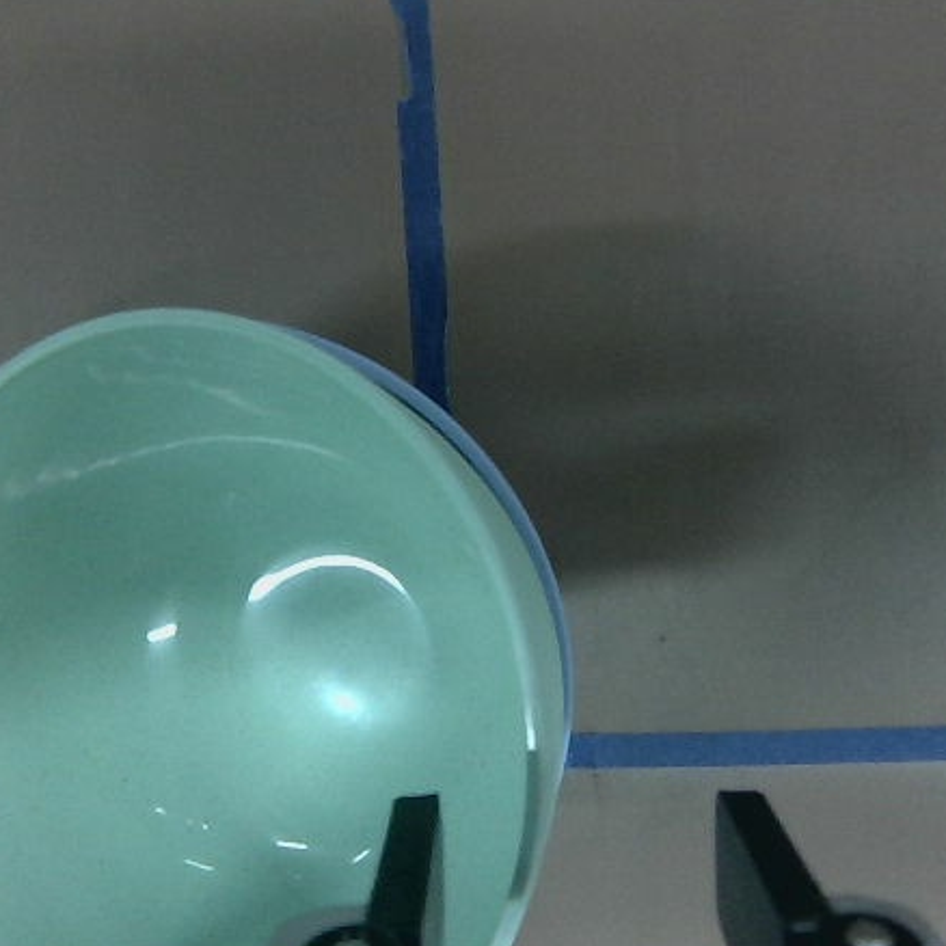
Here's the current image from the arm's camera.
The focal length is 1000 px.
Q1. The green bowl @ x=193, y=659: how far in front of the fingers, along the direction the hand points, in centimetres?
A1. about 10.0 cm

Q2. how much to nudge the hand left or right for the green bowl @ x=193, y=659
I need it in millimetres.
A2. left: 93 mm

